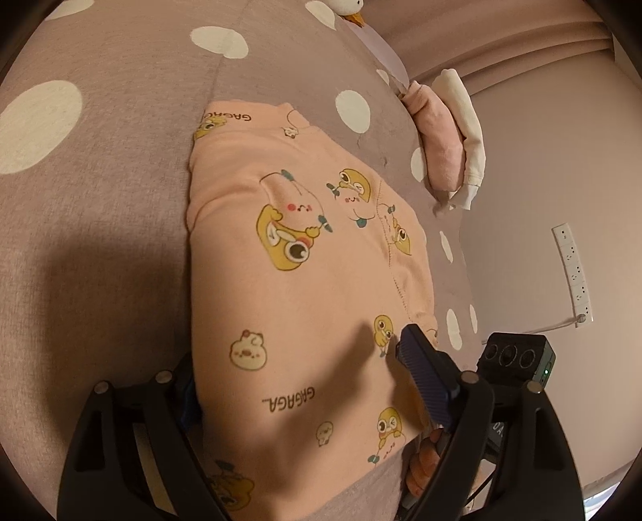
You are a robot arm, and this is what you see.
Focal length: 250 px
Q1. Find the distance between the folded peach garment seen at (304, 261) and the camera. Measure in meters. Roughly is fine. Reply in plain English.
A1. 0.11 m from the camera.

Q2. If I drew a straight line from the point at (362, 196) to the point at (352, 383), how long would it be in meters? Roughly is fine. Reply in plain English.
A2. About 0.13 m apart.

